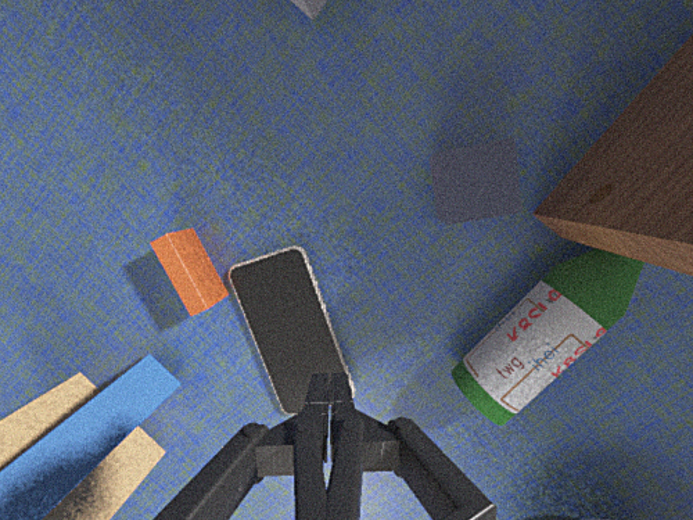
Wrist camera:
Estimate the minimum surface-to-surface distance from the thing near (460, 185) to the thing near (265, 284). 12 centimetres
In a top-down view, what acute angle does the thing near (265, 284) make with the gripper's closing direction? 72°
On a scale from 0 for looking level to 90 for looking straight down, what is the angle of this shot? 76°
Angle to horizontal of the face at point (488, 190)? 0°
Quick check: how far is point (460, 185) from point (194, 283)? 22 centimetres
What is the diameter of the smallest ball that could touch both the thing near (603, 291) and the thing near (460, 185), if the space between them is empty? 6 centimetres
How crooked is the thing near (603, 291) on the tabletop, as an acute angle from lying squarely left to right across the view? 51°
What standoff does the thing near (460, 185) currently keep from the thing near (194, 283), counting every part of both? 20 centimetres
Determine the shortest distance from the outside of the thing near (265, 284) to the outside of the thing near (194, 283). 1 centimetre
